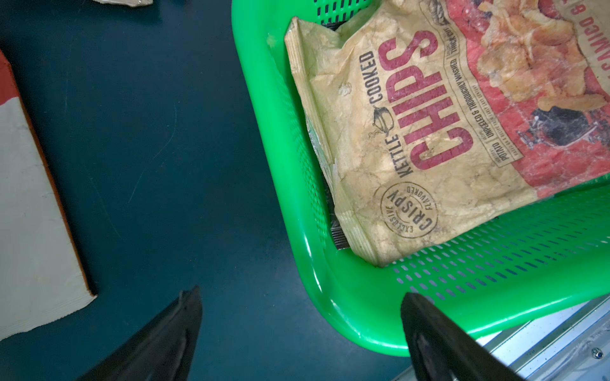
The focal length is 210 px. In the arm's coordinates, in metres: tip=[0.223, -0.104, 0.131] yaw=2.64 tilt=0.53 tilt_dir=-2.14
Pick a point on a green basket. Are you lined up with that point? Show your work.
Green basket: pixel (528, 265)
Where the gripper would land: (300, 282)
Gap right in the image ≈ 0.153 m
Gap up in the image ≈ 0.003 m
Image right, in the arm's axes = (cos(yaw), sin(yaw)) = (cos(2.64), sin(2.64)) = (-0.877, 0.481)
Image up, in the arm's axes = (-sin(yaw), cos(yaw)) = (-0.481, -0.877)
Move = gap right · image right + gap up · image up = 0.153 · (-0.877, 0.481) + 0.003 · (-0.481, -0.877) = (-0.136, 0.071) m
Target = tip + move = (0.223, -0.104) + (-0.136, 0.071) = (0.087, -0.033) m
Distance to move = √((-0.136)² + 0.071²) = 0.153 m
Lined up (within 0.02 m)? 0.153 ≥ 0.02, so no
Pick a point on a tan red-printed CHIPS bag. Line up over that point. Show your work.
Tan red-printed CHIPS bag: pixel (454, 96)
Where the gripper would land: (300, 282)
Gap right in the image ≈ 0.126 m
Gap up in the image ≈ 0.123 m
Image right, in the arm's axes = (cos(yaw), sin(yaw)) = (cos(2.64), sin(2.64)) = (-0.877, 0.481)
Image up, in the arm's axes = (-sin(yaw), cos(yaw)) = (-0.481, -0.877)
Move = gap right · image right + gap up · image up = 0.126 · (-0.877, 0.481) + 0.123 · (-0.481, -0.877) = (-0.170, -0.047) m
Target = tip + move = (0.223, -0.104) + (-0.170, -0.047) = (0.053, -0.151) m
Distance to move = √((-0.170)² + (-0.047)²) = 0.176 m
Already lined up (within 0.02 m)? 0.176 ≥ 0.02, so no
